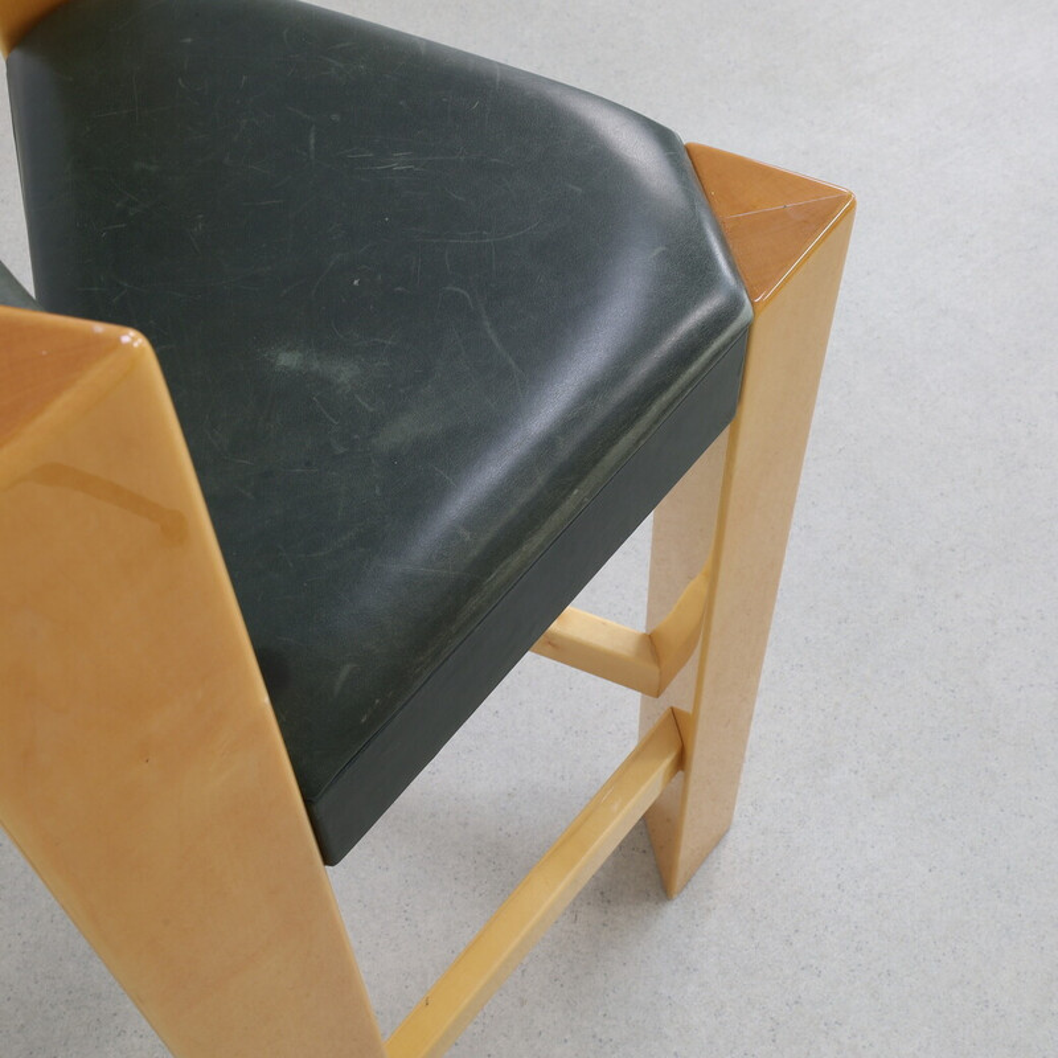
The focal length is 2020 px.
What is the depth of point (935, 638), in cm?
147.5
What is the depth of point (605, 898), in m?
1.360
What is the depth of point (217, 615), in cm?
73.0
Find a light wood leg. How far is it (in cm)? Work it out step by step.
Position in the image: (747, 495)
Opposite edges: (673, 892), (790, 177)
Apparent span = sqrt((790 - 673)**2 + (892 - 177)**2) = 725 px
True span ~ 38.0 cm
Depth = focal length * true span / apparent span = 2020 * 38.0 / 725 = 105.9 cm
